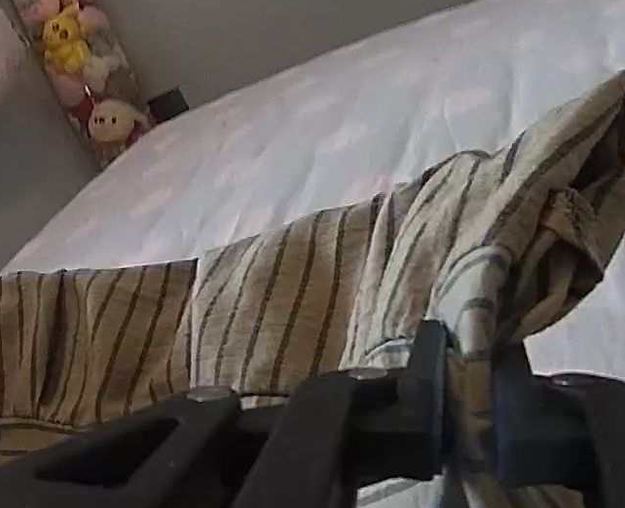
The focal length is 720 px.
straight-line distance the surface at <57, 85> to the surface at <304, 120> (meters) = 1.60
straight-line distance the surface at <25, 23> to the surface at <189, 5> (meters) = 0.60
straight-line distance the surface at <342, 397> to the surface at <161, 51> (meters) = 2.35
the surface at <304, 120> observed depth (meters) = 1.00
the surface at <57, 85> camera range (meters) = 2.30
